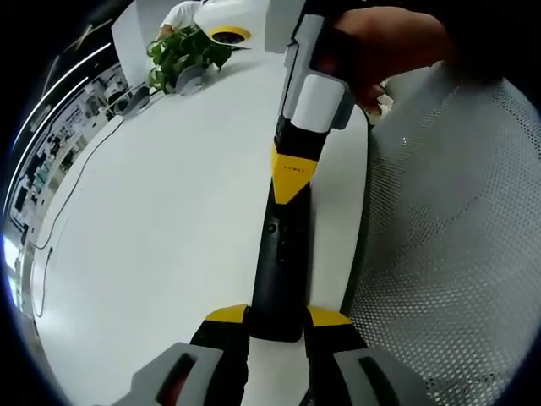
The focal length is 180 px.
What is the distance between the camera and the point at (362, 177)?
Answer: Roughly 0.180 meters from the viewpoint.
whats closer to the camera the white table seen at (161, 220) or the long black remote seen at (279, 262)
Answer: Looks like the long black remote.
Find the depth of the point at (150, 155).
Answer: 0.237 meters from the camera.
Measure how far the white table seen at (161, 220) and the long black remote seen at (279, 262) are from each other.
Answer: Estimated: 0.145 meters.
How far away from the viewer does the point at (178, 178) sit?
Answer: The point at (178, 178) sits about 0.199 meters away.
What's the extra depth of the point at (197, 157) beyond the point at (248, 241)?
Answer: I'd say 0.062 meters.
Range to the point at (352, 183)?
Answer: Roughly 0.177 meters.
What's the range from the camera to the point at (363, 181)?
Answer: Around 0.177 meters.
